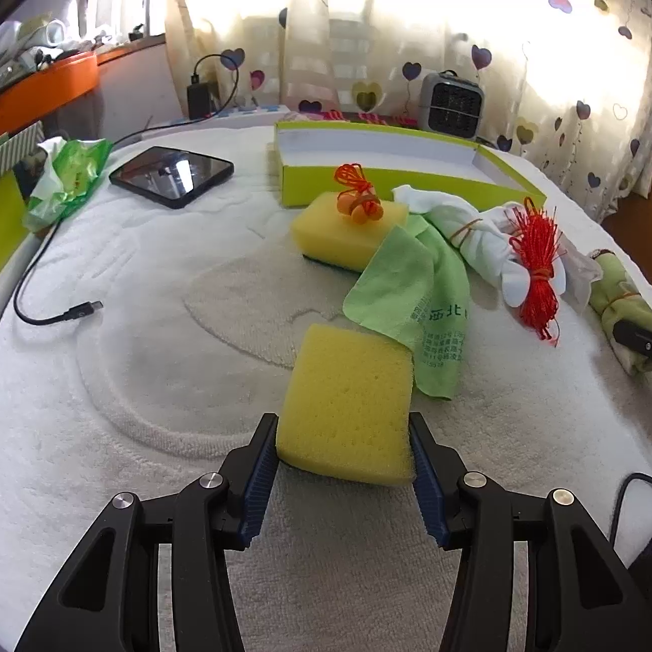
Q: Vertically in the frame, which direction is the yellow sponge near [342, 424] from the green towel near [409, 295]: down or up?
A: Down
Q: To end up at the black phone, should the green towel near [409, 295] be nudged left or right?
A: Left
Q: Is a gripper opening of 3.6 inches too small to fit around the yellow sponge? Write 1 for yes and 0 for no.
A: 0
Q: Would a person carrying the black phone over to the yellow sponge have to move it toward the right or the left side of the photo?
A: Right
Q: Which way does the black phone have to go in the picture to reach the yellow sponge? Up or down?
A: Down
Q: If the green towel near [409, 295] is the reference, is the black phone closer to the camera or farther away?
A: Farther
Q: What is the depth of the black phone relative to the yellow sponge, as seen from the camera: farther or closer?
A: Farther
